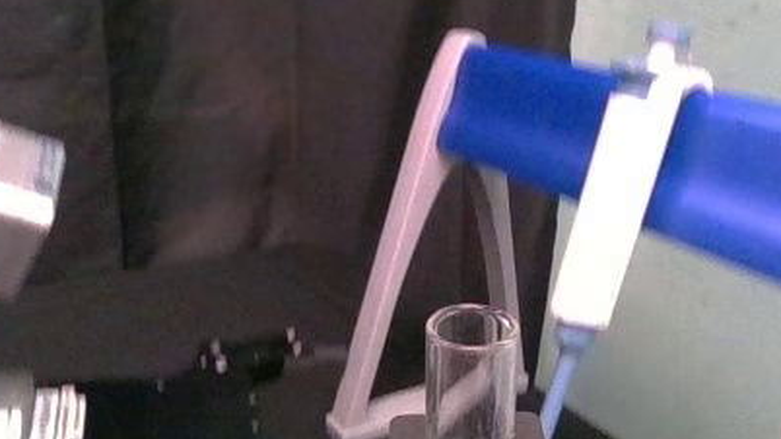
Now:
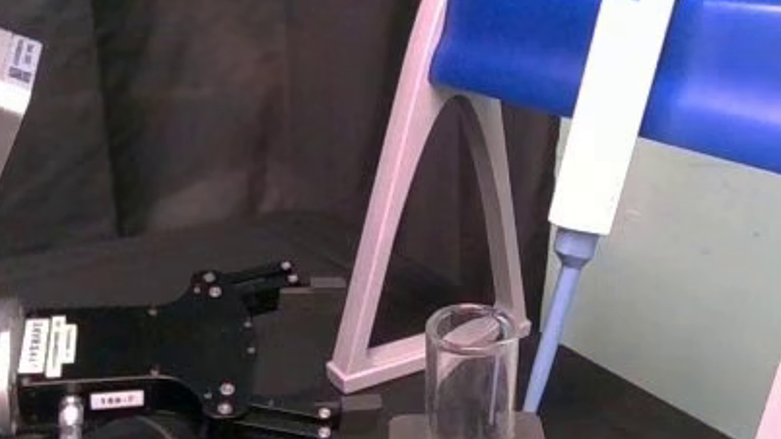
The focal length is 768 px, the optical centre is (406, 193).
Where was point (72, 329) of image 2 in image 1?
[81, 403]
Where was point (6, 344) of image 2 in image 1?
[18, 421]
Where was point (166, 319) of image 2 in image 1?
[173, 396]
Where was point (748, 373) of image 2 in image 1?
[742, 425]
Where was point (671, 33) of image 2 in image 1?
[675, 136]
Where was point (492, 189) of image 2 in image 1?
[495, 249]
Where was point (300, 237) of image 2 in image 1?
[303, 274]
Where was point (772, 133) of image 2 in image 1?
[771, 243]
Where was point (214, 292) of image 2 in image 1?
[220, 366]
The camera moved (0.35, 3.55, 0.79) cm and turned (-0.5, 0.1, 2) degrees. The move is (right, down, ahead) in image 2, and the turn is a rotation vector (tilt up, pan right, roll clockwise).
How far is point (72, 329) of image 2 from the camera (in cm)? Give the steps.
Same point in image 1: (81, 403)
Lens distortion: small
Corrected for the turn = (81, 403) rotated by (0.5, -0.1, -2) degrees = (88, 407)
Disparity in y = 407 - 329 = 78 px
Pixels from centre = 407 - 193 = 214 px
Depth = (focal length · move down - pixels from centre · move ahead) / disparity = (768 · 3.55 - 214 · 0.79) / 78 = (2726.4 - 169.06) / 78 = 2557.34 / 78 = 32.8 cm
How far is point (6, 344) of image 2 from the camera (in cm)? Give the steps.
Same point in image 1: (18, 421)
Lens distortion: small
Corrected for the turn = (18, 421) rotated by (0.5, -0.1, -2) degrees = (25, 427)
Disparity in y = 427 - 344 = 83 px
Pixels from centre = 427 - 193 = 234 px
Depth = (focal length · move down - pixels from centre · move ahead) / disparity = (768 · 3.55 - 234 · 0.79) / 83 = (2726.4 - 184.86) / 83 = 2541.54 / 83 = 30.6 cm
